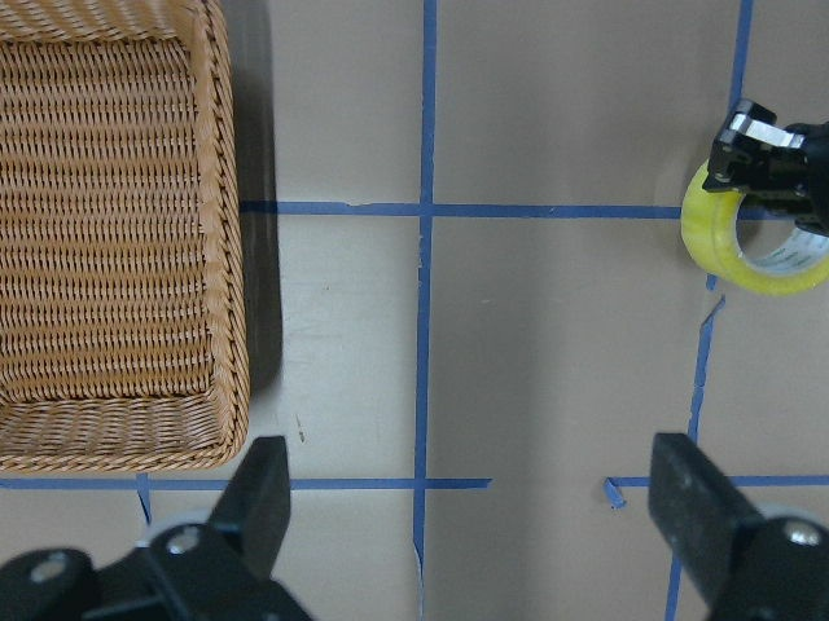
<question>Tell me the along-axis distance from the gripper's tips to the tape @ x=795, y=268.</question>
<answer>About 0.292 m.</answer>
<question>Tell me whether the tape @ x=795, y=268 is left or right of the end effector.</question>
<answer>The tape @ x=795, y=268? right.</answer>
